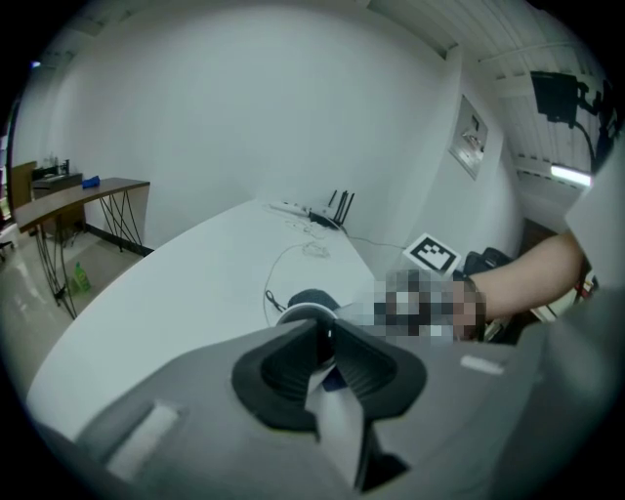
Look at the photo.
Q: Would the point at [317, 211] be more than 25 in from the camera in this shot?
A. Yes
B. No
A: A. Yes
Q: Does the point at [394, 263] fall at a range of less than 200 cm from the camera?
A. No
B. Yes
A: B. Yes
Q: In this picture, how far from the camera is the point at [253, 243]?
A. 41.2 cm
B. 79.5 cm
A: A. 41.2 cm
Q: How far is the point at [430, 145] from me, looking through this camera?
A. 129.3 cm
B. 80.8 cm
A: B. 80.8 cm
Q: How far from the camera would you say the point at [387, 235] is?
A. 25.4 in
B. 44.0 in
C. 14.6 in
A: B. 44.0 in
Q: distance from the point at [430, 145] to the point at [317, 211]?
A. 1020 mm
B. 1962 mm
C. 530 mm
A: A. 1020 mm
